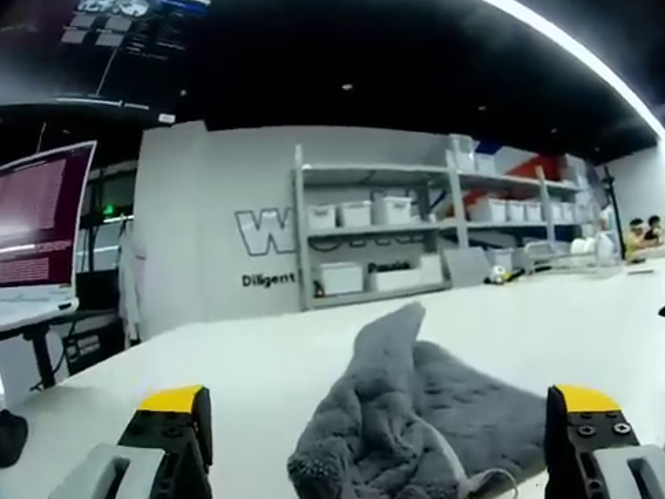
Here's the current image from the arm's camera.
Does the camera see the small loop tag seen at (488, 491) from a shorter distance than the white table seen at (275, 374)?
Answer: yes
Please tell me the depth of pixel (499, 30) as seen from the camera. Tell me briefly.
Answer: The range from the camera to pixel (499, 30) is 5.8 ft.
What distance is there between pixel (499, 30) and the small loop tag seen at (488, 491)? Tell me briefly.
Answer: Straight-line distance, pixel (499, 30) to the small loop tag seen at (488, 491): 10.0 ft.
